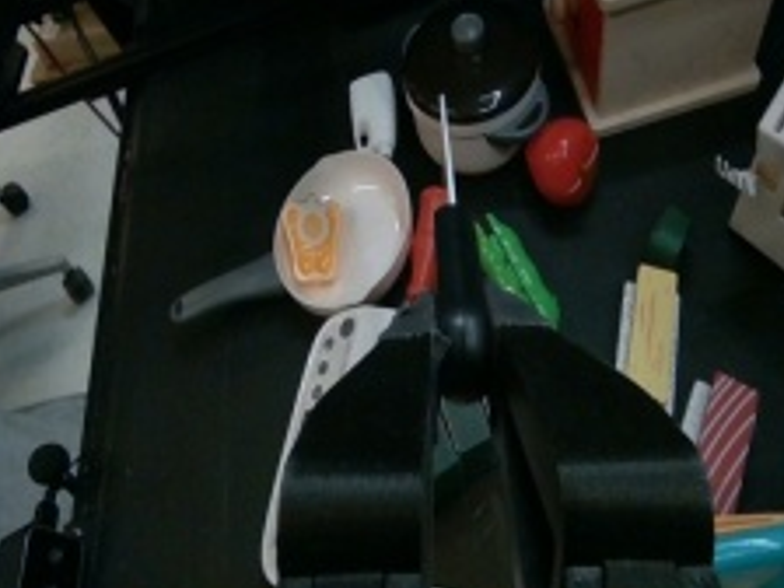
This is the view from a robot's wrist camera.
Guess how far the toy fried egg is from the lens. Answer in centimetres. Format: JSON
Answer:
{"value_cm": 45.8}
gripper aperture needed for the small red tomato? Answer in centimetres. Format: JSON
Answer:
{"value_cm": 5.4}
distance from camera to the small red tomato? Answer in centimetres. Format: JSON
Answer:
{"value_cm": 42.7}
